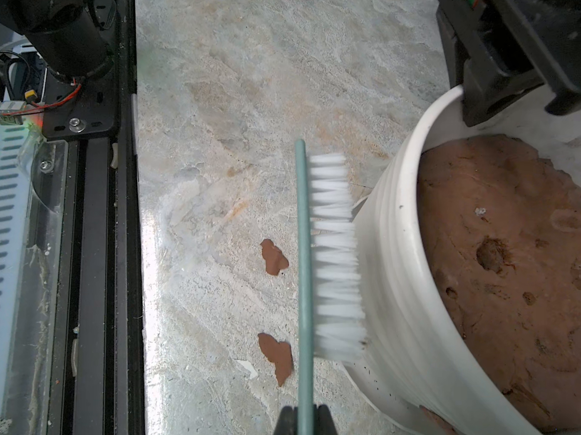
**Question:** Which has the larger distance to the camera, the pitted brown soil mound @ [521, 271] or the scrub brush @ [333, 254]?
**Answer:** The pitted brown soil mound

**Question:** Tell me how far it is between pixel [289, 353] and the scrub brush @ [333, 254]. Measure in centimeters.
**Answer:** 19.0 cm

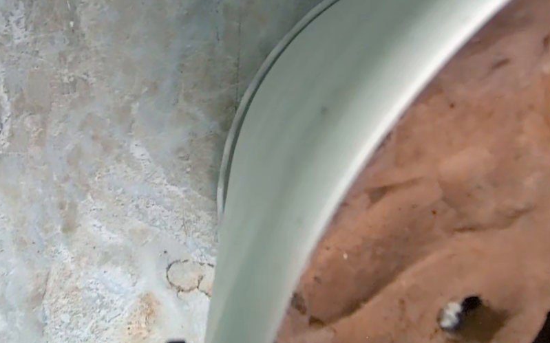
**Question:** Tell me how far it is between pixel [226, 110] and pixel [173, 53]. Measure in centimeters.
**Answer:** 3.7 cm

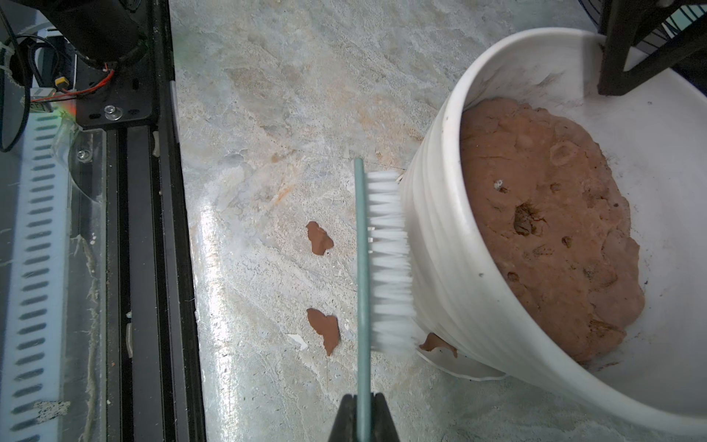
**Question:** Tell me how far it is between pixel [644, 162] and the brush @ [386, 260]. Measure in centimeters.
**Answer:** 20.7 cm

